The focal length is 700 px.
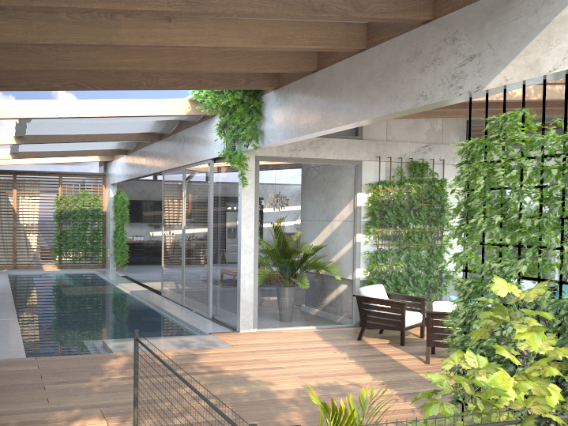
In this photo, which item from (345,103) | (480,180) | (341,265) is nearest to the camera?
(480,180)

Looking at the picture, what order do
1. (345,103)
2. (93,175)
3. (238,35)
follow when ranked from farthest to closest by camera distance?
(93,175), (345,103), (238,35)

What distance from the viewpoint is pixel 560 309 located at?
4.65 meters

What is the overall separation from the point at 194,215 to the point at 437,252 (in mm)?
4382

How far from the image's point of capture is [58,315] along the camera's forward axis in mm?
12352

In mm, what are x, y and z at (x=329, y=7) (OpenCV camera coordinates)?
(355, -1634, 5681)

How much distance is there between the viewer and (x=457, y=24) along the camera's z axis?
5713 millimetres

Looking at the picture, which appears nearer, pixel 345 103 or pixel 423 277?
pixel 345 103

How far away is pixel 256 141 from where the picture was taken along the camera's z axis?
9561 millimetres

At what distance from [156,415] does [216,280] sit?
19.5 feet

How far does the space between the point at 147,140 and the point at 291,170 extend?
570cm

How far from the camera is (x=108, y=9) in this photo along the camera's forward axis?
502 centimetres

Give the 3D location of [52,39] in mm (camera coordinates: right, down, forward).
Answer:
(-1965, -1475, 5925)

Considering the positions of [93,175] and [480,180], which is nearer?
[480,180]

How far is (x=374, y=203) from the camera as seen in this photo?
1119 centimetres

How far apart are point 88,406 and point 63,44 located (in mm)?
3201

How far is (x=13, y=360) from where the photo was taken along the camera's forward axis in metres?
8.10

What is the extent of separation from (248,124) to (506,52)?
5018mm

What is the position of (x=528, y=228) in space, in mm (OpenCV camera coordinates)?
(1737, 115, 5068)

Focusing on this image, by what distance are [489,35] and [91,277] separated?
16.5 metres

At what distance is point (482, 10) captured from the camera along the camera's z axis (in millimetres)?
5433

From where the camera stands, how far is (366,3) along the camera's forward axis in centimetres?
581

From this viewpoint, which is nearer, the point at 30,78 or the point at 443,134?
the point at 30,78
